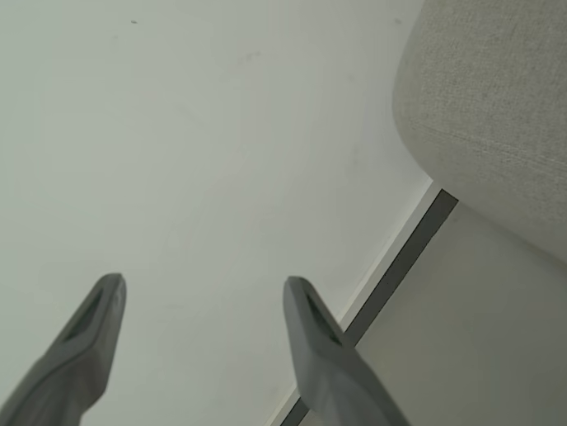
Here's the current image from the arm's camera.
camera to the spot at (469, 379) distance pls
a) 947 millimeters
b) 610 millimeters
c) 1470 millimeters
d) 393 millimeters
b
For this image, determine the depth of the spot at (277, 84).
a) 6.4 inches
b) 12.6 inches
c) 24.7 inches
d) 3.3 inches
c
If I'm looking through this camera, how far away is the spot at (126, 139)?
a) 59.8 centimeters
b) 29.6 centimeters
a
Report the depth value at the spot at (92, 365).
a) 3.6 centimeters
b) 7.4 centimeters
b
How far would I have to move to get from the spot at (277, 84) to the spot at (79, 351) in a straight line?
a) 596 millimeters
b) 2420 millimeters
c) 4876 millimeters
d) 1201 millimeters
a
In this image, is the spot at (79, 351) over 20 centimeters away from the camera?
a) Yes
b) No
b
